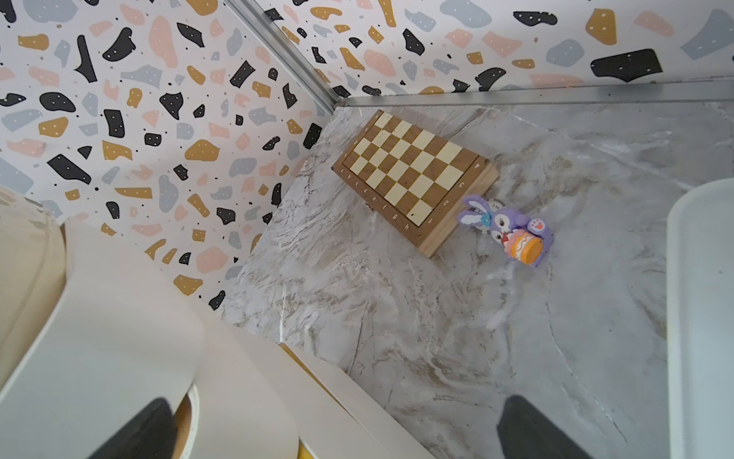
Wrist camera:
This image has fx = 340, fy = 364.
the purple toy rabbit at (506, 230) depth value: 0.339 meters
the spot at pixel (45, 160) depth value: 0.489 meters
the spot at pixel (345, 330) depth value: 0.433 meters
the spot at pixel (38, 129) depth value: 0.476 meters
